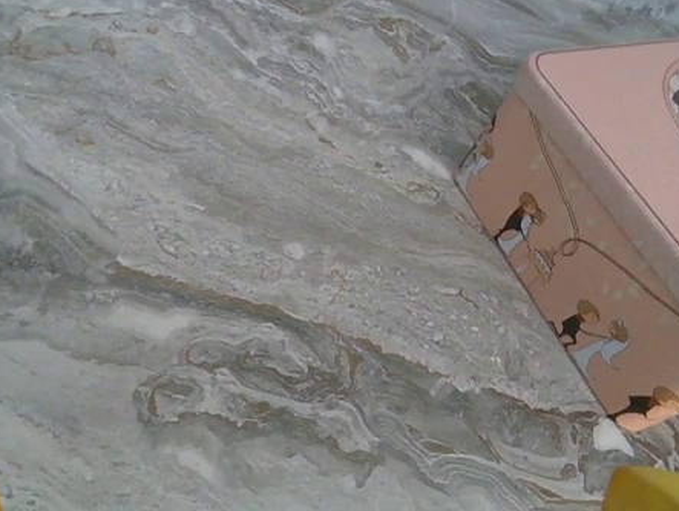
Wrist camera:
What's the distance from my viewpoint to pixel 598,289 (centimeters)? Round it. Leave out the unit. -> 29
Can you tell if pixel 348,66 is more than 30 cm away from the camera? -> Yep
Camera-to-pixel 429,195 range (centimeters)? Round it. Leave out the unit. -> 35
Is pixel 244,19 less than 78 cm from the camera? -> Yep
